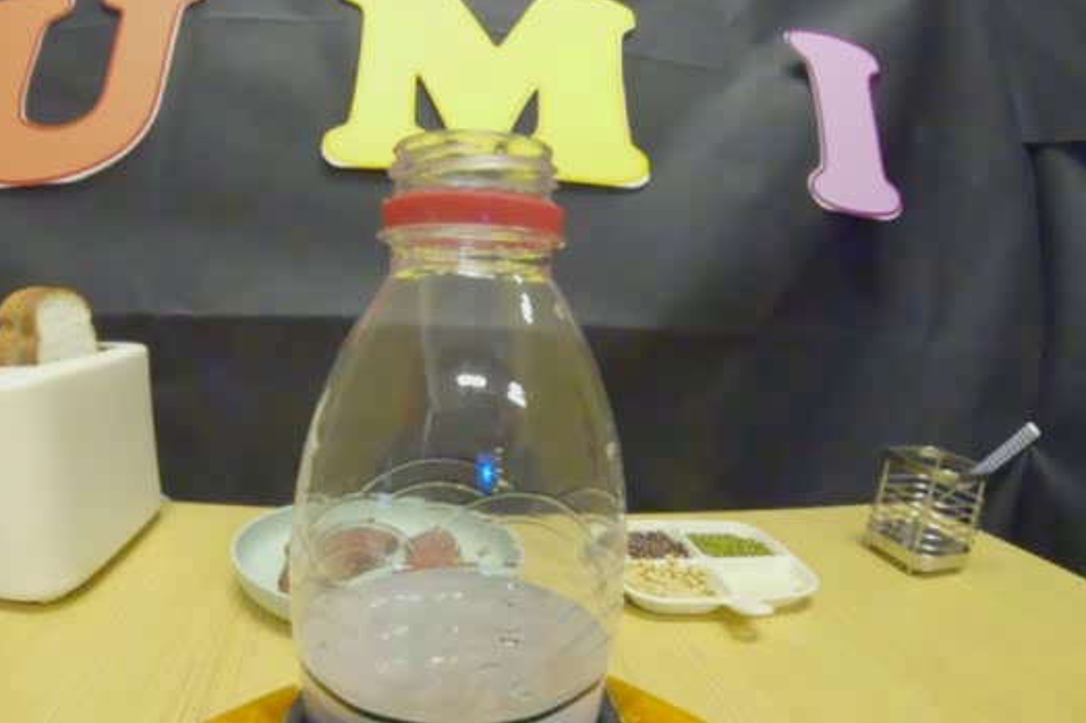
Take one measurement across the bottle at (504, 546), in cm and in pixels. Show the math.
Actual size ≈ 5.7 cm
Opposite edges: (291, 546), (624, 546)
Apparent size = 624 - 291 = 333 px
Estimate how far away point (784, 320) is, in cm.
70.7
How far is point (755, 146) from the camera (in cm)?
66.4
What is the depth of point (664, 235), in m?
0.664
